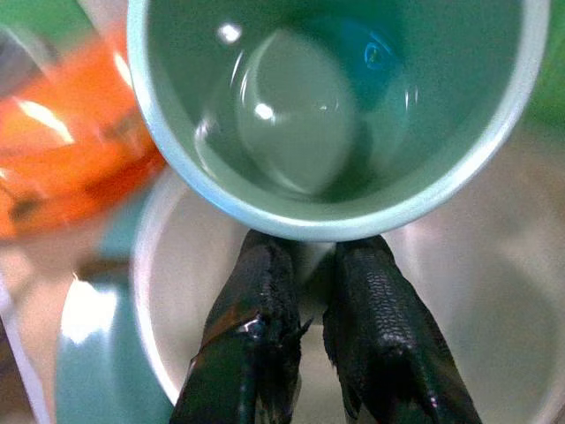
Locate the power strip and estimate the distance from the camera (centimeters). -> I don't see a power strip.
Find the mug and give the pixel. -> (335, 114)
